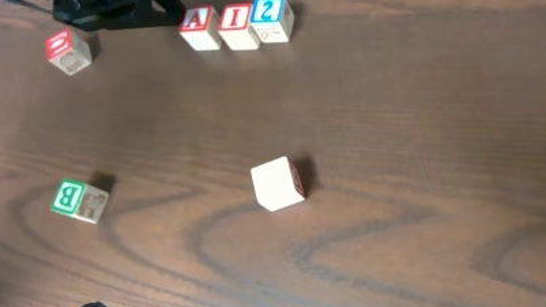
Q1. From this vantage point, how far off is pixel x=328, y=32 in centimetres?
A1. About 41.2 cm.

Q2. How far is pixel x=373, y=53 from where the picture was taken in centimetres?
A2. About 38.5 cm.

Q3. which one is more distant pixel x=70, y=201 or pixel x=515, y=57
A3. Pixel x=70, y=201.

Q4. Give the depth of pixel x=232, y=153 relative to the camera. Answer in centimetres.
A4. About 40.0 cm.

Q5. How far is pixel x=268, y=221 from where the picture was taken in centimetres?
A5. About 36.3 cm.

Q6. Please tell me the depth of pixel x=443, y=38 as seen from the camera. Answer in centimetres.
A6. About 36.7 cm.

